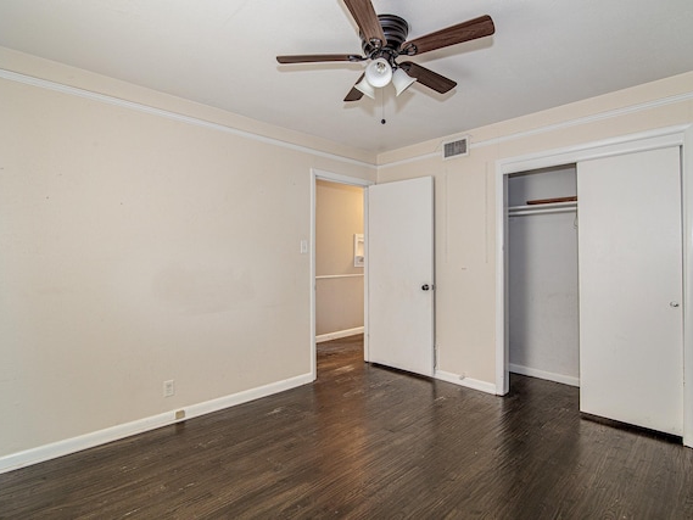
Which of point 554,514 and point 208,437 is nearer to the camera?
point 554,514

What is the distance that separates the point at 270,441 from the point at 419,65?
103 inches

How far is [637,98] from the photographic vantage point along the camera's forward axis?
9.11 feet

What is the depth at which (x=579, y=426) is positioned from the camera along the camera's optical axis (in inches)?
113

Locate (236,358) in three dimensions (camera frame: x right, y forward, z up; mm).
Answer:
(-948, 3380, -853)

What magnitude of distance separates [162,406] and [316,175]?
248cm

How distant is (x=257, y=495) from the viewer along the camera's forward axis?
2103mm

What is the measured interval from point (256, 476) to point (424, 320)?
2.32 meters

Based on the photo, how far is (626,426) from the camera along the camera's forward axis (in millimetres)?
2858

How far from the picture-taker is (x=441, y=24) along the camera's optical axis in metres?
2.04

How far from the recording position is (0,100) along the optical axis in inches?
92.3

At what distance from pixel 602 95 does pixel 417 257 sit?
2.09 metres

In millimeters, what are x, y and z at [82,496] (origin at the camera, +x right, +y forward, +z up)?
(-1419, 2114, -1268)

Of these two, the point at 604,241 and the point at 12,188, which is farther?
the point at 604,241

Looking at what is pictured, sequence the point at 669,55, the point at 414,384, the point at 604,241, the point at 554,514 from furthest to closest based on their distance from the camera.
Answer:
the point at 414,384
the point at 604,241
the point at 669,55
the point at 554,514

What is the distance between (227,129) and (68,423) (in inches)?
95.6

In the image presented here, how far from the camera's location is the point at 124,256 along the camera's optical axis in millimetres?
2781

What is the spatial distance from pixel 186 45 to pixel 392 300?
10.1 ft

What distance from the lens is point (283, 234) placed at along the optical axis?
371 cm

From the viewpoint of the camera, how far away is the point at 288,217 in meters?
3.73

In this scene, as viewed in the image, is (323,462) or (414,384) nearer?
(323,462)

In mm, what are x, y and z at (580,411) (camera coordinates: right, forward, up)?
(1914, 3135, -1234)

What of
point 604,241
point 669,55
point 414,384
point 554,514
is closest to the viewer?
point 554,514
